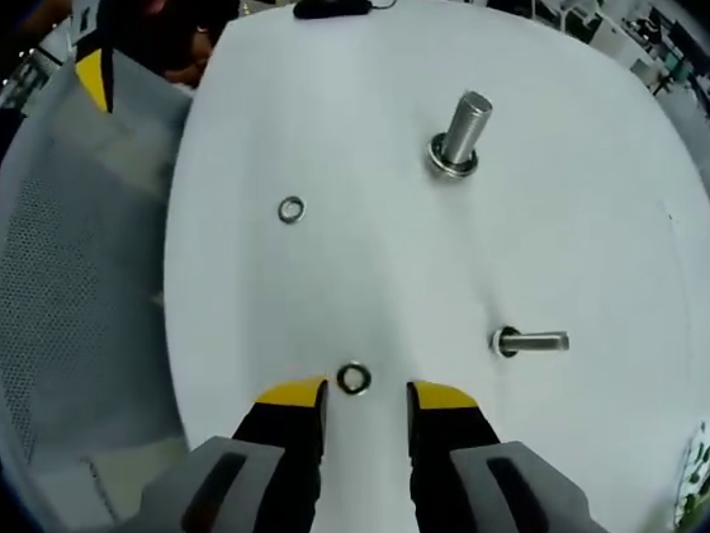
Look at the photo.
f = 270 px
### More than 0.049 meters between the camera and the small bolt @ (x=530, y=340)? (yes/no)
Yes.

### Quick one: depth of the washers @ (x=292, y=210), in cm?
17.0

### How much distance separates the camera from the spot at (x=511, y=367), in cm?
13.8

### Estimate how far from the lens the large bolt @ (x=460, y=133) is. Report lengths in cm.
13.3

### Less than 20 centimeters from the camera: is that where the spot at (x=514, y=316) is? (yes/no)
Yes.

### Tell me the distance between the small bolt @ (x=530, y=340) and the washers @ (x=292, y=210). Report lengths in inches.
6.3

